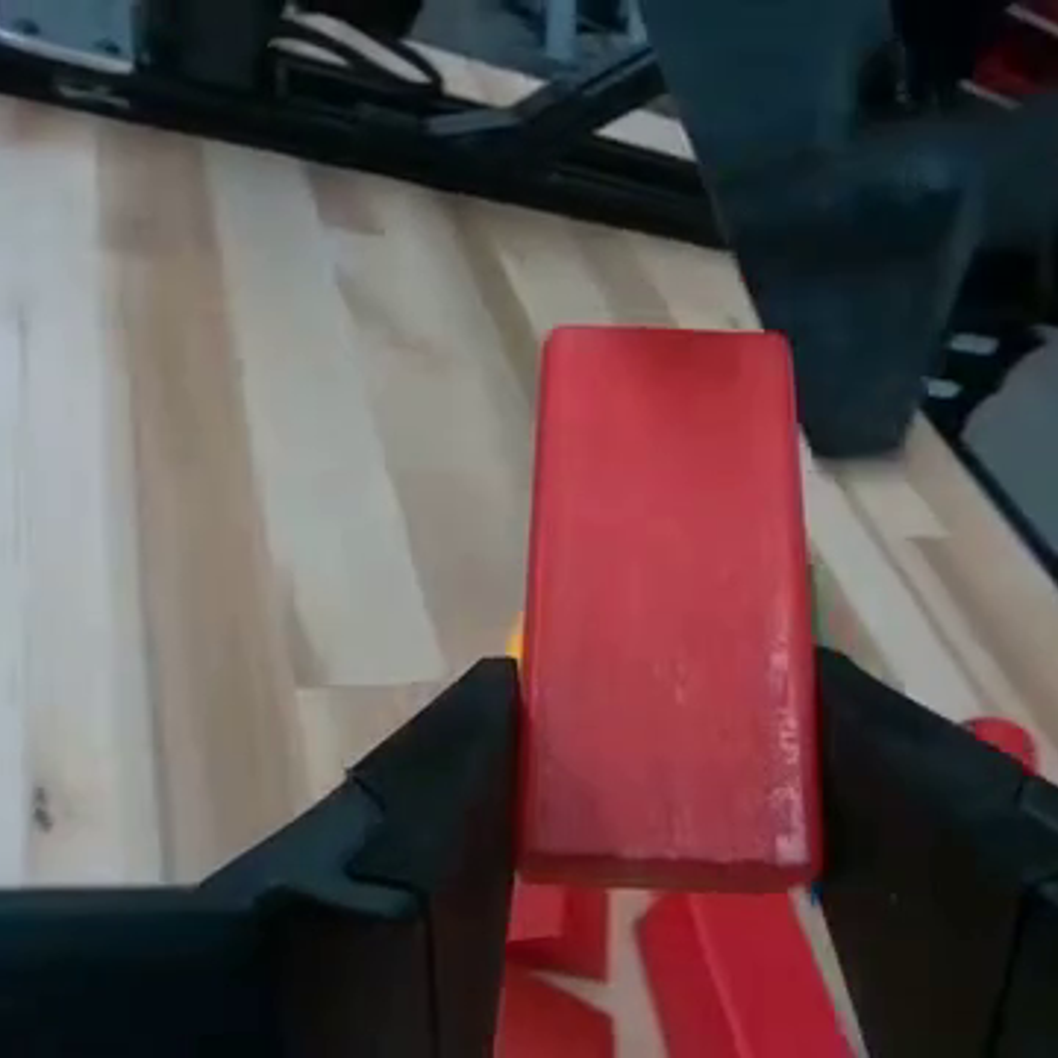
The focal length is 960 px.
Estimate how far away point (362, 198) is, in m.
0.44
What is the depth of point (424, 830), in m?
0.07
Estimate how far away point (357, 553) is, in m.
0.29
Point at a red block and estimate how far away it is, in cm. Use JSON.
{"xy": [665, 739], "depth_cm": 9.0}
